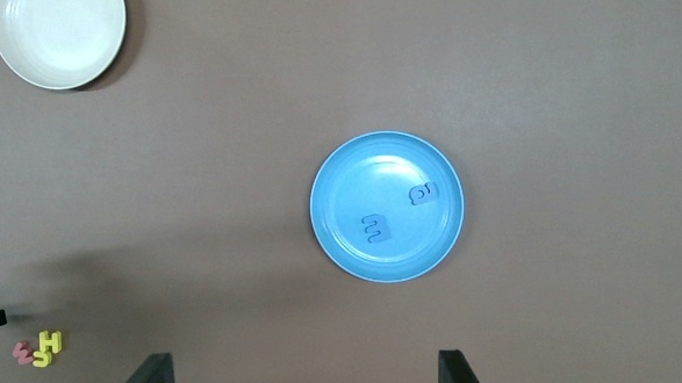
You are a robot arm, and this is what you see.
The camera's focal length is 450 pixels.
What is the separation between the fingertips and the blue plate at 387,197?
Roughly 17.4 inches.
